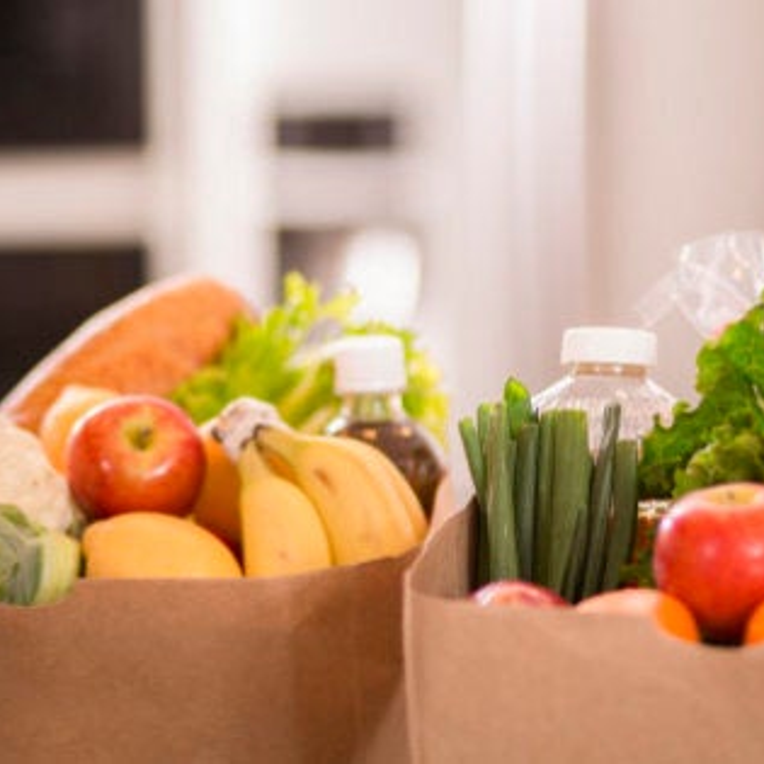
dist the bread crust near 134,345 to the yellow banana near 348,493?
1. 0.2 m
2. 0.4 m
2
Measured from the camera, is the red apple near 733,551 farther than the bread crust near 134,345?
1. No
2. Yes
1
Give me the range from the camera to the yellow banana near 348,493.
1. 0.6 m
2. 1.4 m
2
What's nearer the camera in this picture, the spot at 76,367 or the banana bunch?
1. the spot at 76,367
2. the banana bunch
2
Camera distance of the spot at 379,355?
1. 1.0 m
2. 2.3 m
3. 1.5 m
3
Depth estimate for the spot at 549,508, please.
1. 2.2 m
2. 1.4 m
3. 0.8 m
2
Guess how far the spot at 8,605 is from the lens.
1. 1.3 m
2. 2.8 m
1
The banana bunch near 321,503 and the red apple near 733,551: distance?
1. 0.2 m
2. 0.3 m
2
